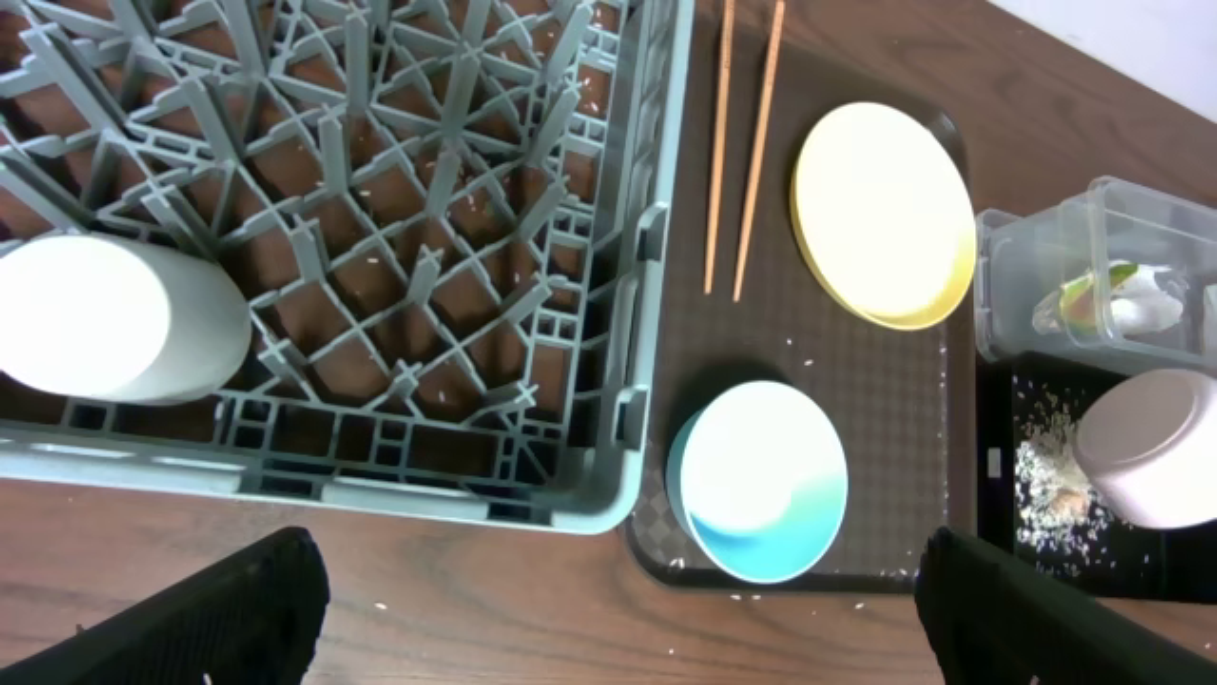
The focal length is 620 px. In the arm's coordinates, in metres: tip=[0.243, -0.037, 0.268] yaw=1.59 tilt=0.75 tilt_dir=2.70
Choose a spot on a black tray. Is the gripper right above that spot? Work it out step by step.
Black tray: at (888, 379)
Where the gripper would land: (445, 499)
Error right in the image ≈ 0.344 m
Error up in the image ≈ 0.082 m
Image right, in the arm's axes = (cos(yaw), sin(yaw)) = (cos(1.59), sin(1.59)) = (-0.019, 1.000)
Image up, in the arm's axes = (-sin(yaw), cos(yaw)) = (-1.000, -0.019)
Move = error right · image right + error up · image up = 0.344 · (-0.019, 1.000) + 0.082 · (-1.000, -0.019) = (-0.089, 0.342) m
New position = tip + move = (0.243, -0.037) + (-0.089, 0.342) = (0.154, 0.305) m
Distance to move = √((-0.089)² + 0.342²) = 0.353 m
Lined up (within 0.02 m)? 0.353 ≥ 0.02, so no
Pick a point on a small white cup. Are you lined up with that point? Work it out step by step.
Small white cup: at (124, 314)
Where the gripper would land: (445, 499)
Error right in the image ≈ -0.120 m
Error up in the image ≈ 0.066 m
Image right, in the arm's axes = (cos(yaw), sin(yaw)) = (cos(1.59), sin(1.59)) = (-0.019, 1.000)
Image up, in the arm's axes = (-sin(yaw), cos(yaw)) = (-1.000, -0.019)
Move = error right · image right + error up · image up = -0.120 · (-0.019, 1.000) + 0.066 · (-1.000, -0.019) = (-0.064, -0.121) m
New position = tip + move = (0.243, -0.037) + (-0.064, -0.121) = (0.179, -0.158) m
Distance to move = √((-0.064)² + (-0.121)²) = 0.137 m
Lined up (within 0.02 m)? 0.137 ≥ 0.02, so no
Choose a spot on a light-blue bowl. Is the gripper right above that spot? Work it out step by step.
Light-blue bowl: at (767, 554)
Where the gripper would land: (445, 499)
Error right in the image ≈ 0.210 m
Error up in the image ≈ -0.039 m
Image right, in the arm's axes = (cos(yaw), sin(yaw)) = (cos(1.59), sin(1.59)) = (-0.019, 1.000)
Image up, in the arm's axes = (-sin(yaw), cos(yaw)) = (-1.000, -0.019)
Move = error right · image right + error up · image up = 0.210 · (-0.019, 1.000) + (-0.039) · (-1.000, -0.019) = (0.035, 0.211) m
New position = tip + move = (0.243, -0.037) + (0.035, 0.211) = (0.278, 0.174) m
Distance to move = √(0.035² + 0.211²) = 0.214 m
Lined up (within 0.02 m)? 0.214 ≥ 0.02, so no
